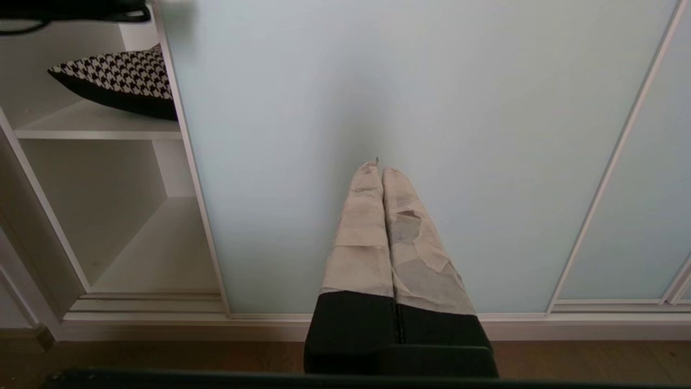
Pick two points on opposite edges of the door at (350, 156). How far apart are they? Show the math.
True span ~ 75.0 cm
Endpoints: (195, 156), (609, 156)
Span in pixels = 609 - 195 = 414 px
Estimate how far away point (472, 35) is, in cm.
53.0
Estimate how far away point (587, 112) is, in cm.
58.7
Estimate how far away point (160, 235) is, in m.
1.091
